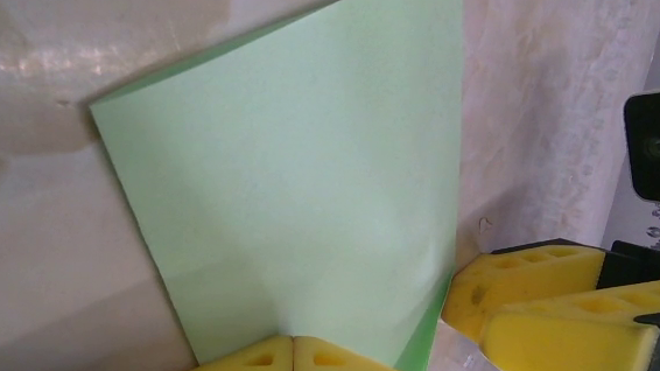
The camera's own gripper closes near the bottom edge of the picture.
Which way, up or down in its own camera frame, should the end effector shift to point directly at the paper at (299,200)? up
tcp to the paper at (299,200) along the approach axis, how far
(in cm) 0.8
